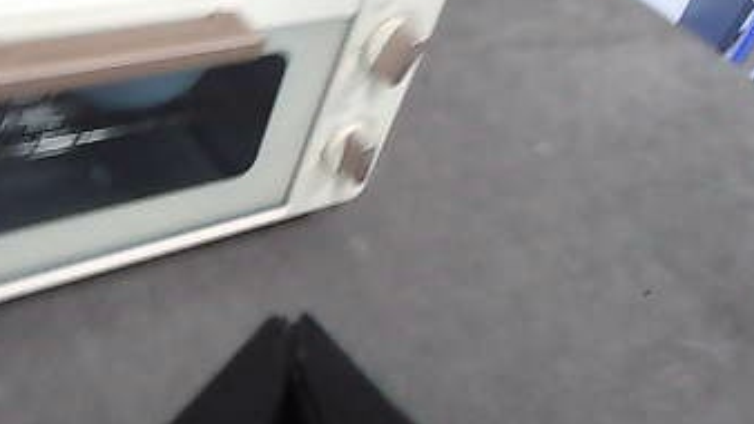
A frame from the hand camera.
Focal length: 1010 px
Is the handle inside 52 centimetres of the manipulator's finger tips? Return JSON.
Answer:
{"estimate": true}
